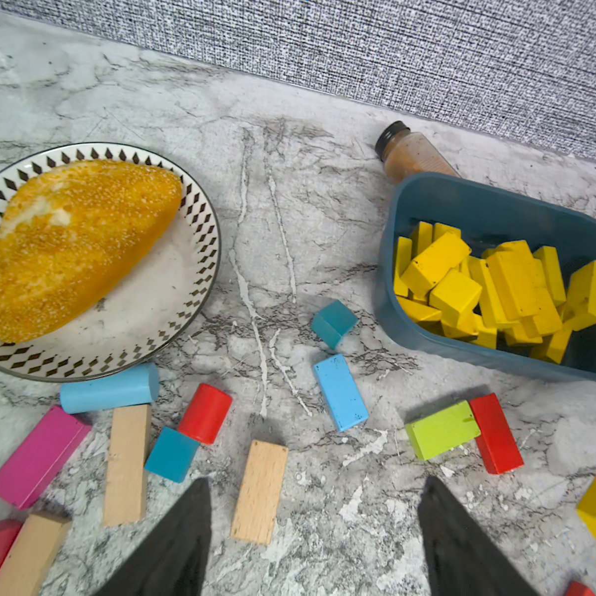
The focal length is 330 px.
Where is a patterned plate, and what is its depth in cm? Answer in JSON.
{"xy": [146, 311], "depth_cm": 28.5}
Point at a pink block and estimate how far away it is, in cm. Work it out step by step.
Pixel: (24, 477)
Edges: (21, 443), (58, 472)
Size in the image = sqrt((58 - 21)^2 + (472 - 443)^2) = 47 px
True size ≈ 3.2 cm
Distance from the camera = focal length * true size / size in the image = 330 * 3.2 / 47 = 22.5 cm
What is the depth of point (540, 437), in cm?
30.8
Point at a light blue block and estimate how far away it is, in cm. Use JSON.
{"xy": [341, 394], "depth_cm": 28.1}
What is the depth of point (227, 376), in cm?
28.4
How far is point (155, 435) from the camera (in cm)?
26.1
